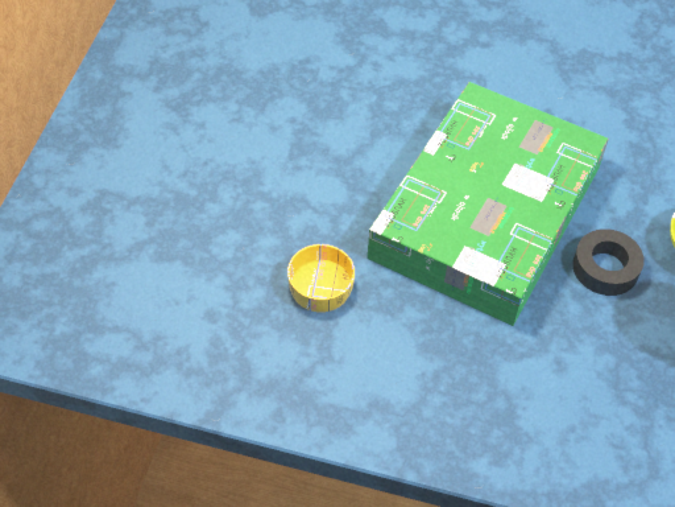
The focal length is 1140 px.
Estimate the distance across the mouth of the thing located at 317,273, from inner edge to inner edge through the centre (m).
0.05 meters
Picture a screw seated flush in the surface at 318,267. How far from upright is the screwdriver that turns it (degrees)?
1°
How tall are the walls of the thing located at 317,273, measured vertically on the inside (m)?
0.02 meters
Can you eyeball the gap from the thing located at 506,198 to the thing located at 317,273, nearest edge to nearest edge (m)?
0.02 meters
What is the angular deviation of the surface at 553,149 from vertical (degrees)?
90°
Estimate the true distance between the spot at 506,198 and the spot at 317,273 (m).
0.18 meters
